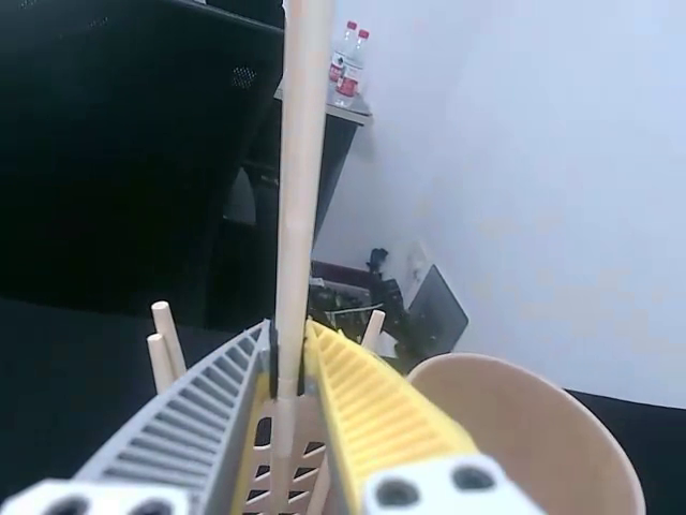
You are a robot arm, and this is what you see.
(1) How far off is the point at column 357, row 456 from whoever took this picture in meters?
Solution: 0.085
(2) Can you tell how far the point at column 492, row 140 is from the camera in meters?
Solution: 1.147
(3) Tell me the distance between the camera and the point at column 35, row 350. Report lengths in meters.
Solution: 0.353
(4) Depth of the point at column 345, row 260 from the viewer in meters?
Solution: 1.640
